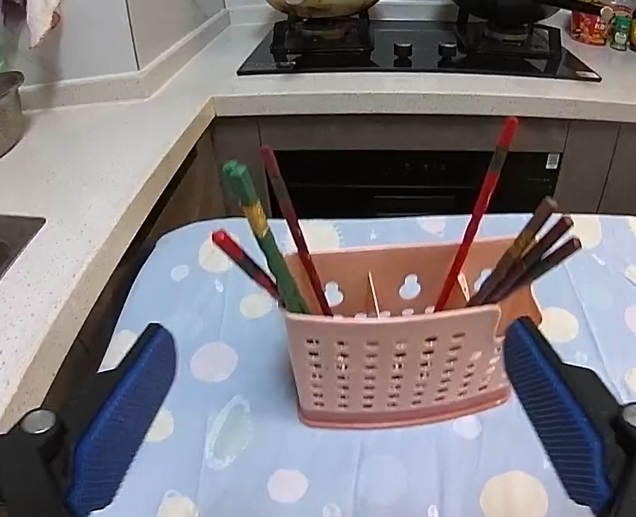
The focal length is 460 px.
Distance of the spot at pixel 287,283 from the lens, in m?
0.260 m
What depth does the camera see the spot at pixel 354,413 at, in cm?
35.4 cm
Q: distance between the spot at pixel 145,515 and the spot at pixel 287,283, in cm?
22.9 cm
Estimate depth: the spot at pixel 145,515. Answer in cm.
30.4 cm
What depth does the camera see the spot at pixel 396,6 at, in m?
1.130 m
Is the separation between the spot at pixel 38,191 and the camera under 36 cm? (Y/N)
N
